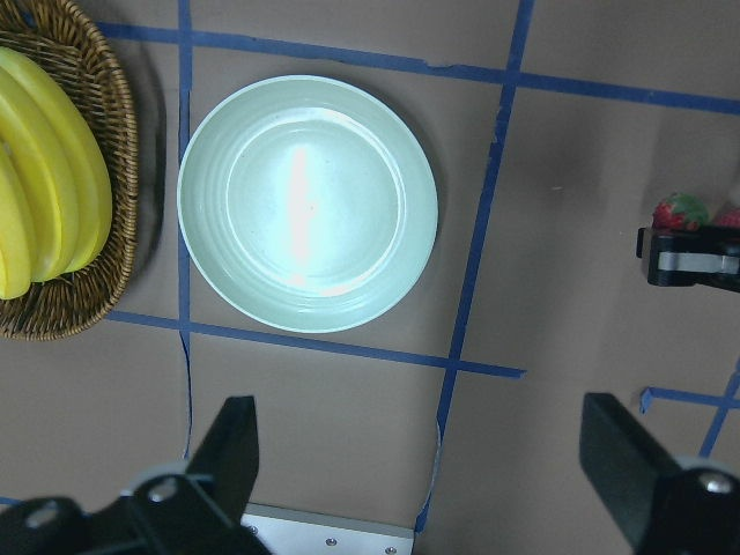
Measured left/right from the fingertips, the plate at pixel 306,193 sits 73 millimetres to the left.
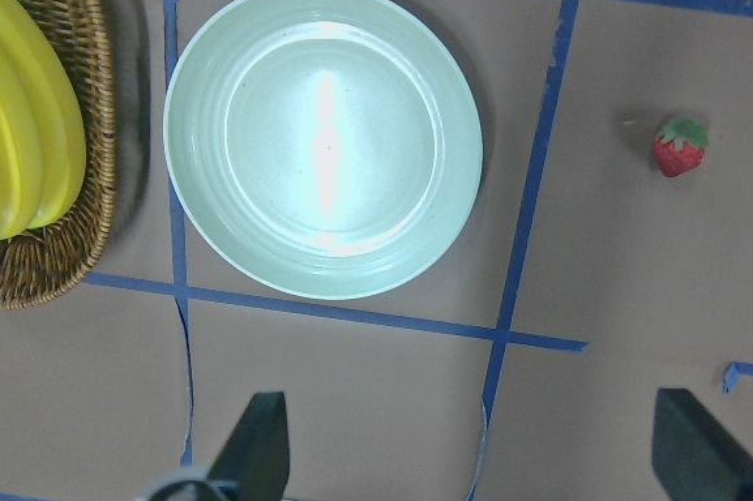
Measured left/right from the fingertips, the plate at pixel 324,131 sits 81 millimetres to the left.
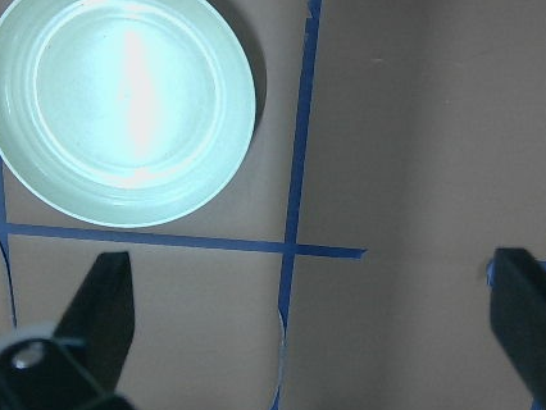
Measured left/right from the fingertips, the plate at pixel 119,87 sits 127 millimetres to the left.
